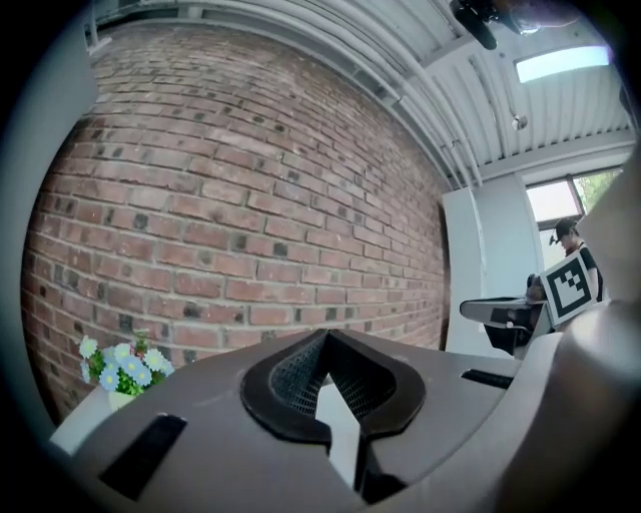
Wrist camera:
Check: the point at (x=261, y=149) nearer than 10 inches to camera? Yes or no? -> No
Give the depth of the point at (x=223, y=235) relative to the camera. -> Approximately 12.6 inches
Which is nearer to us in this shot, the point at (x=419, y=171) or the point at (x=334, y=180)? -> The point at (x=334, y=180)
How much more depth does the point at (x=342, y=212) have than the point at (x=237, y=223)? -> Approximately 7.0 inches
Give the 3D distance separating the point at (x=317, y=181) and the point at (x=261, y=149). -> Approximately 8.0 inches
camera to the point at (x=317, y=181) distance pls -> Approximately 18.7 inches
